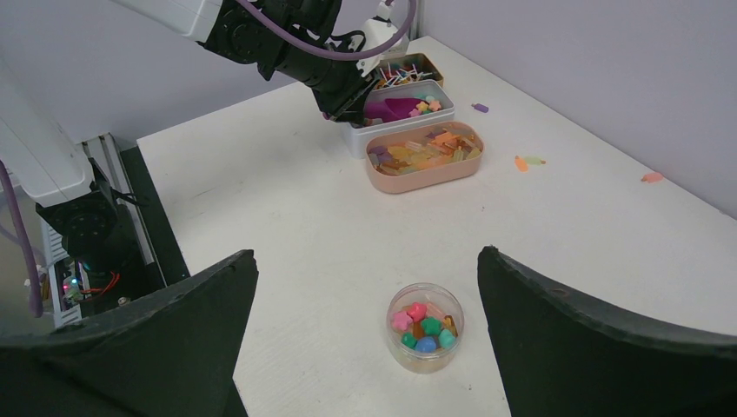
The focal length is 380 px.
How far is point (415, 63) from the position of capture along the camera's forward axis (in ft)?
2.599

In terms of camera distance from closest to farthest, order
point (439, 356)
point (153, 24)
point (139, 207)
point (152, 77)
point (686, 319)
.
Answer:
point (439, 356) → point (686, 319) → point (139, 207) → point (153, 24) → point (152, 77)

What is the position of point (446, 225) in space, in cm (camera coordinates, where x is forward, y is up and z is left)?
(55.2, -2.0, -11.4)

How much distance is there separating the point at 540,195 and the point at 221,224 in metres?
0.494

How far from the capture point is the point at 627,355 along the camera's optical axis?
0.204 feet

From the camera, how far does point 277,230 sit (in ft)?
1.811

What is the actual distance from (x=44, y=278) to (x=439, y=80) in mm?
718

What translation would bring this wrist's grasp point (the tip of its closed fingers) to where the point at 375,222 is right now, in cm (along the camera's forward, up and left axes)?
(40.9, 0.1, -1.0)

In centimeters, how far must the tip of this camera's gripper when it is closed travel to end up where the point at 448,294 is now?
28.4

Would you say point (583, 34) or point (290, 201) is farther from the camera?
point (583, 34)

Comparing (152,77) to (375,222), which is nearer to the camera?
(375,222)

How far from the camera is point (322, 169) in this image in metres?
0.634

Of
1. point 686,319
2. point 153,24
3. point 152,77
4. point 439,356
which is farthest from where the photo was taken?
point 152,77

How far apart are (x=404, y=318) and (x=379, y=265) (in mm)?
98

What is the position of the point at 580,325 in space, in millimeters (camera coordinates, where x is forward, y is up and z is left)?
(76, -23, -43)

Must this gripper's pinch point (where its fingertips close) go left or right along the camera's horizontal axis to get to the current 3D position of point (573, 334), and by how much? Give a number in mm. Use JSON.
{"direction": "right", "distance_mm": 45}

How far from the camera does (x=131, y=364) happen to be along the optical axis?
7.1cm

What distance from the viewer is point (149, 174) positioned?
640mm

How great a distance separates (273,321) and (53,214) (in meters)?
0.278

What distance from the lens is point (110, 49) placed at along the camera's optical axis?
2.087 feet

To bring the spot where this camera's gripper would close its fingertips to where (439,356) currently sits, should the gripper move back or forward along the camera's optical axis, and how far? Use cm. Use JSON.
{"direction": "forward", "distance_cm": 22.7}

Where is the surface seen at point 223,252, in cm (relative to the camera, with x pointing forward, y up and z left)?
(53.0, -5.7, 20.6)

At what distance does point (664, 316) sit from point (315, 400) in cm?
42.9

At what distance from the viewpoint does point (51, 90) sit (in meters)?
0.627

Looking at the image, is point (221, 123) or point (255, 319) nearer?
point (255, 319)

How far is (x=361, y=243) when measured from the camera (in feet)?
1.756

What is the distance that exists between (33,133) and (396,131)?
0.460 meters
